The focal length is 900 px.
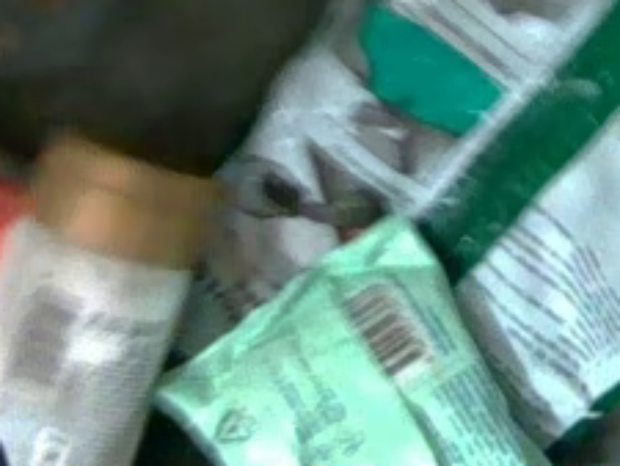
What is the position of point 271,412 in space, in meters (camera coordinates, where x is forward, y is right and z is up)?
(0.248, -0.009, -0.048)

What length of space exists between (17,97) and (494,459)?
177mm

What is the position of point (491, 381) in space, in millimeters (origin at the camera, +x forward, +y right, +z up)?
(245, 50, -41)

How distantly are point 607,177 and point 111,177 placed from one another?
0.124 m

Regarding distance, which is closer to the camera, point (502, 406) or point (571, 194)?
point (571, 194)

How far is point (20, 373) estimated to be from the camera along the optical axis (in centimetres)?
24.8

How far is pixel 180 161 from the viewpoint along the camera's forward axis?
0.281 meters

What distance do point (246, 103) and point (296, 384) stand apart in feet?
0.285

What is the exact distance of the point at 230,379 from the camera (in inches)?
9.91

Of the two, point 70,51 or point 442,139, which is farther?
point 70,51

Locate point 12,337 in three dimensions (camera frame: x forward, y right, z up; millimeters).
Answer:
(246, -75, -26)

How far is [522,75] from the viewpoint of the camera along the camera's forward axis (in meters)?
0.214

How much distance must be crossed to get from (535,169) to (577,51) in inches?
1.28

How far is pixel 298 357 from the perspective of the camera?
246mm

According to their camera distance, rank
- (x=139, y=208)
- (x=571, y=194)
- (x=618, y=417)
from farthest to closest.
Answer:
(x=618, y=417) → (x=139, y=208) → (x=571, y=194)

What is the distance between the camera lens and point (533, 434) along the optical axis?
0.252 m

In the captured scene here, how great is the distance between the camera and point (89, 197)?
0.774 ft

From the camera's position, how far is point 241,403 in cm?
25.0

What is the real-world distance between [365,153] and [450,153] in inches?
0.97

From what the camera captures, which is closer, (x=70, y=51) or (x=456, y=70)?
(x=456, y=70)

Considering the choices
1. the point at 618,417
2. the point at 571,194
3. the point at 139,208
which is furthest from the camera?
the point at 618,417

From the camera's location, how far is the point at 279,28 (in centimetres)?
27.3

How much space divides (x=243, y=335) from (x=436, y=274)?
56 mm
